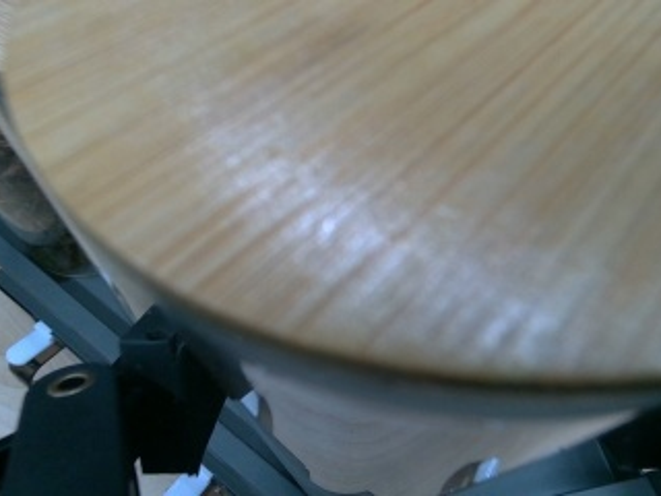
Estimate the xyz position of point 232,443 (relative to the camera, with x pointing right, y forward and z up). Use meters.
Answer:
(-0.037, 0.173, -0.075)

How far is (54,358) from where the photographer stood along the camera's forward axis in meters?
0.230

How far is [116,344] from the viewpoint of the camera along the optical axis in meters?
0.192

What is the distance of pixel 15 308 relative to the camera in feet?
1.160

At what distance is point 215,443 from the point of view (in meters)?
0.173

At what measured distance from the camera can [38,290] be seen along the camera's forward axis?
0.669ft

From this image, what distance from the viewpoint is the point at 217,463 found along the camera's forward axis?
0.179m

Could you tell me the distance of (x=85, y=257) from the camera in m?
0.222

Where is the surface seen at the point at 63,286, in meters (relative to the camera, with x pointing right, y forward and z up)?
(-0.123, 0.210, -0.018)

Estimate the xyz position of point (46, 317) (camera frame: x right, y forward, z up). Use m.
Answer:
(-0.132, 0.213, -0.032)

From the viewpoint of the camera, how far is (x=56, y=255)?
0.217 meters

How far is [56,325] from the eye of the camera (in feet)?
0.689
